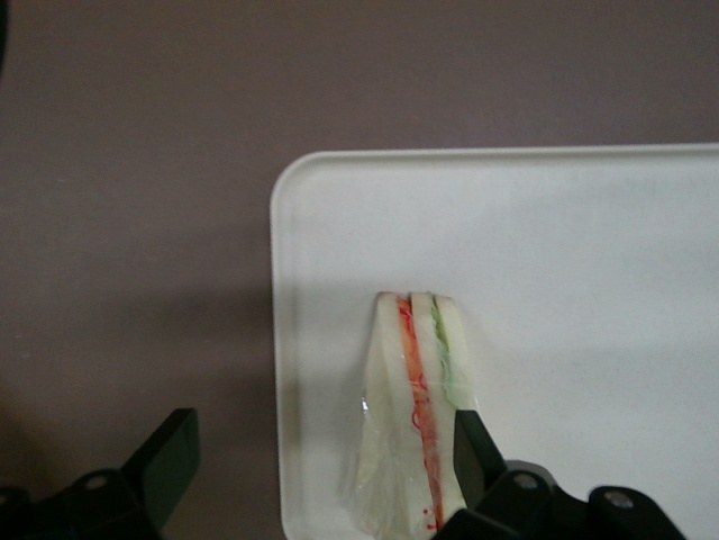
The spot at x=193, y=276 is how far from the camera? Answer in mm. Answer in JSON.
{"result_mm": 284}
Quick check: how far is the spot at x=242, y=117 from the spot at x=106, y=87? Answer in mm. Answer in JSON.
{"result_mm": 90}
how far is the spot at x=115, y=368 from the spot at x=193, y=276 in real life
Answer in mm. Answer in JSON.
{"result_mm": 85}
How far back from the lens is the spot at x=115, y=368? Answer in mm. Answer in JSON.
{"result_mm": 293}
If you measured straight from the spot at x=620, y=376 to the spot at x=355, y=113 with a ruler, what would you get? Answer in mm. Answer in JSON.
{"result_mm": 234}
